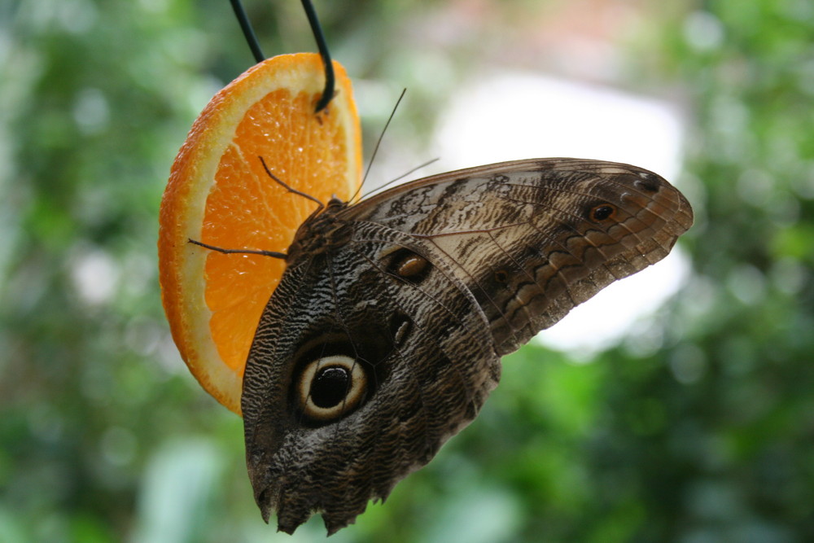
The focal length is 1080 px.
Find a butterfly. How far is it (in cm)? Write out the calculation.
Pixel: (426, 317)
Edge pixels: (247, 457), (625, 164)
Size in pixels = √((625 − 247)² + (457 − 164)²) = 478 px
Physical size ≈ 9.6 cm
Distance from the camera = focal length × physical size / size in pixels = 1080 × 9.6 / 478 = 21.7 cm
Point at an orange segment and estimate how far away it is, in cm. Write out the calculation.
Pixel: (248, 207)
Edge pixels: (190, 368), (307, 55)
Size in pixels = √((307 − 190)² + (368 − 55)²) = 334 px
Physical size ≈ 6.5 cm
Distance from the camera = focal length × physical size / size in pixels = 1080 × 6.5 / 334 = 21.0 cm
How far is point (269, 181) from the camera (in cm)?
21.8
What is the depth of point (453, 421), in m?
0.217
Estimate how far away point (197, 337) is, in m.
0.204
